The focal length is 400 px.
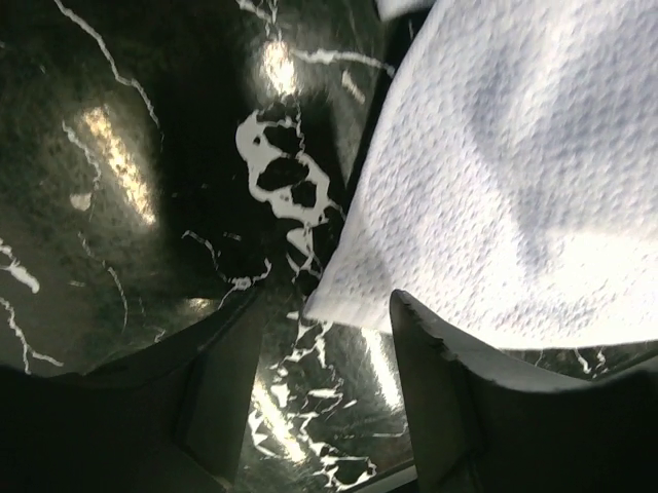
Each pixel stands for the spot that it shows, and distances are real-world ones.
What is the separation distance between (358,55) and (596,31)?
0.236 feet

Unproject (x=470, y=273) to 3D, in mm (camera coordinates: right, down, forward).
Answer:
(59, 10, 170)

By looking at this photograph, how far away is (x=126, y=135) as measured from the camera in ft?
0.385

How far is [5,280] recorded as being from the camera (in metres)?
0.127

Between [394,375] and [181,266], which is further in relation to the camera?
[394,375]

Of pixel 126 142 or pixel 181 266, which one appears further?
pixel 181 266

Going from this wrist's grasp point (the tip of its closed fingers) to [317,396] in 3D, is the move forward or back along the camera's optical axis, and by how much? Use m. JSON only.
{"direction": "forward", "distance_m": 0.036}

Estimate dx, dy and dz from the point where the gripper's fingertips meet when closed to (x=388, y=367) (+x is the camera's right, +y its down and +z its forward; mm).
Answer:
(29, 36, 39)

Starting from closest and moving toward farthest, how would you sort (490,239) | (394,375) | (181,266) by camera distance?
(181,266) < (490,239) < (394,375)

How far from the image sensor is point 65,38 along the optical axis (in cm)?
10.4

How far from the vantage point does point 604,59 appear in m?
0.122

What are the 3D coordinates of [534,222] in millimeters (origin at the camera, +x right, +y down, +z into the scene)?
(79, -11, 155)

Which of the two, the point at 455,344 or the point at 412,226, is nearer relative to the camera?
the point at 455,344

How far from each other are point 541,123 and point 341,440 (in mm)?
169

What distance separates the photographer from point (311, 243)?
5.85 inches

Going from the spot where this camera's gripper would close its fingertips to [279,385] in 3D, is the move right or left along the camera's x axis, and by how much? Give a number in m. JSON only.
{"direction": "left", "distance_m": 0.021}

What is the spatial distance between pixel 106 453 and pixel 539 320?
18.8 centimetres

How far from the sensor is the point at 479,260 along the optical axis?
16.7 centimetres

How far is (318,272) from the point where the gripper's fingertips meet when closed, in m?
0.012

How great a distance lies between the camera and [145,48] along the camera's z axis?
0.358 ft

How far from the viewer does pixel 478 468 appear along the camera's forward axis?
0.068m

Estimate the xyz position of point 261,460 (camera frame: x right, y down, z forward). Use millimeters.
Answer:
(-34, 103, 194)

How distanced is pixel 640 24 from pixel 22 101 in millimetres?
179

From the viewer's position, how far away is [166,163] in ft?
0.406

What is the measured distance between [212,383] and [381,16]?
11.4cm

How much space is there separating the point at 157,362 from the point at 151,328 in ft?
0.249

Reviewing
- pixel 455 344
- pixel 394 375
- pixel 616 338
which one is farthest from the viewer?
pixel 616 338
